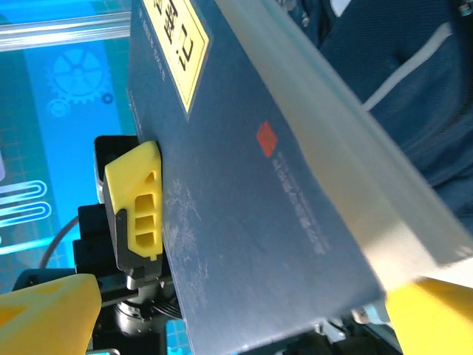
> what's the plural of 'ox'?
The plural of 'ox' is 'oxen'.
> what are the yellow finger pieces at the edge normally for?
They're normally used for gripping and holding objects.
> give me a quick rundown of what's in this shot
A large dark blue book-like item with a yellow label and a small red diamond fills the middle of the view. Yellow and black mechanical parts are around it, over a bright blue surface with a gear graphic. Dark blue fabric with a pale stripe is at the upper right.
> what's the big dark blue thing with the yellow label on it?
It looks like a thick book or a book-shaped box with a dark blue cover.
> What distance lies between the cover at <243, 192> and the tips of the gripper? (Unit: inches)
1.3
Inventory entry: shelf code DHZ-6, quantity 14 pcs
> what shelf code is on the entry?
DHZ-6
